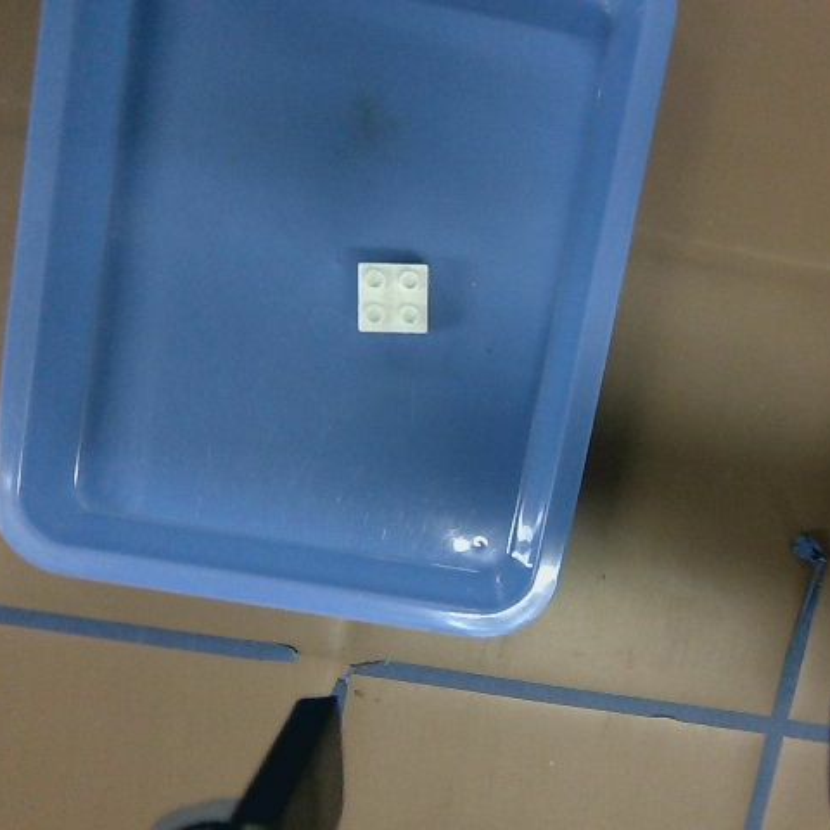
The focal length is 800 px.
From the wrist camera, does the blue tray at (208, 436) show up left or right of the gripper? From what I can see, left.
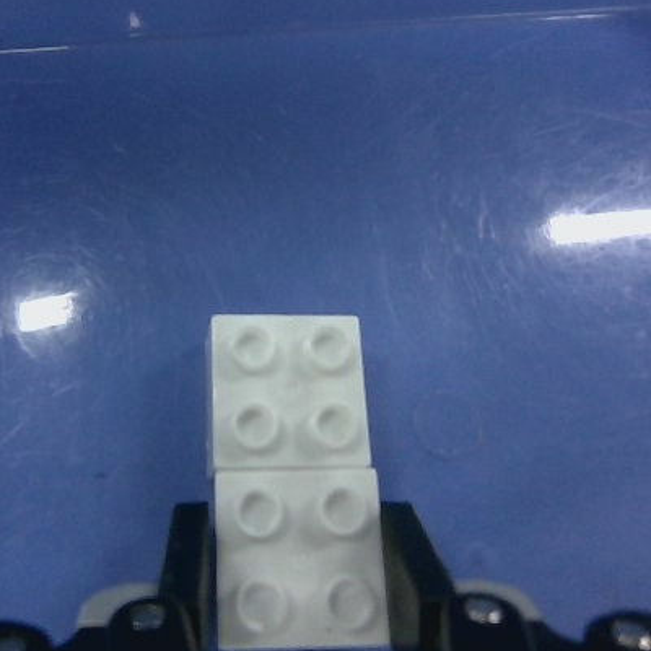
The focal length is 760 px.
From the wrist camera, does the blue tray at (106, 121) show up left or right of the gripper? From what I can see, left.
